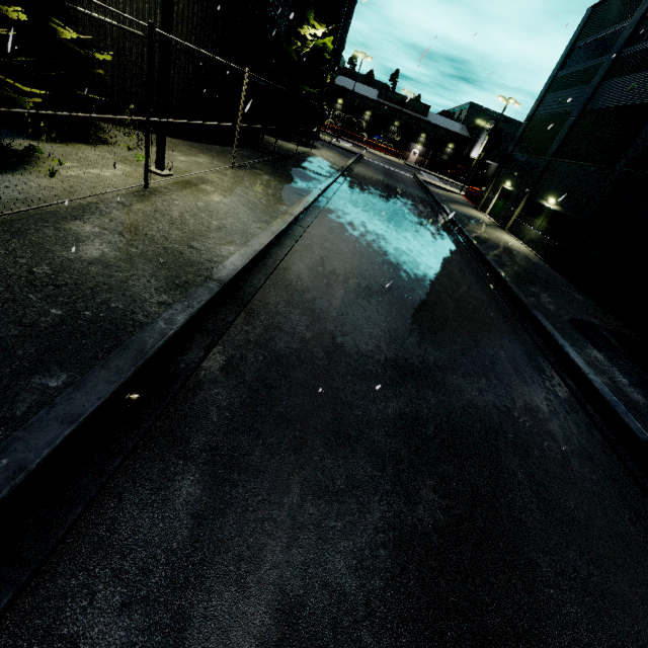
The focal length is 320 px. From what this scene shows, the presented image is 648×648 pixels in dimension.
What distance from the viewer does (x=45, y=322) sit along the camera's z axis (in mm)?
4016

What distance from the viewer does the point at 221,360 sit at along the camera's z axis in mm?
4168

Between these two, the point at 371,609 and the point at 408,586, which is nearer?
the point at 371,609

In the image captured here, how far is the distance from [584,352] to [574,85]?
23937 mm

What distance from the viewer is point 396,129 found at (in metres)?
65.7

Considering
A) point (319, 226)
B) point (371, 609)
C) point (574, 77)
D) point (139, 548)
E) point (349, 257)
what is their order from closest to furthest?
point (139, 548), point (371, 609), point (349, 257), point (319, 226), point (574, 77)

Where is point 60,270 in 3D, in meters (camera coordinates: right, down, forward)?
(-3.87, -0.78, 4.75)

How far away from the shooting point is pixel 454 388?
5.38m

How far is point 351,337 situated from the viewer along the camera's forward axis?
562 cm

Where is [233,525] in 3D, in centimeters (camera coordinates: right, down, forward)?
(-75, 168, 269)

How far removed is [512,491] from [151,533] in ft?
13.0

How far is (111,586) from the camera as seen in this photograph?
2164mm

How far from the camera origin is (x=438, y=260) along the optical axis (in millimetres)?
11664

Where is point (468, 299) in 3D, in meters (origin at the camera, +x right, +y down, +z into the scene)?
(4.13, -0.71, 9.27)

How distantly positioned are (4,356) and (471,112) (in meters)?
99.7

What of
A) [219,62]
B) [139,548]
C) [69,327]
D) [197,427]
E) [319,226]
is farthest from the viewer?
[219,62]

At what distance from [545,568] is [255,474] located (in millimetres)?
3080

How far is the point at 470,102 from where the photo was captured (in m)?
77.5

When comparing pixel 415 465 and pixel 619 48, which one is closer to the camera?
pixel 415 465

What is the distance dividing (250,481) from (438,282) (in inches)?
323

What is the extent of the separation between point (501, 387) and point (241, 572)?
5225mm

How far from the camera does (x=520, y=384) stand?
20.4 feet

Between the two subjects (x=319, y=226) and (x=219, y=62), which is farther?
(x=219, y=62)
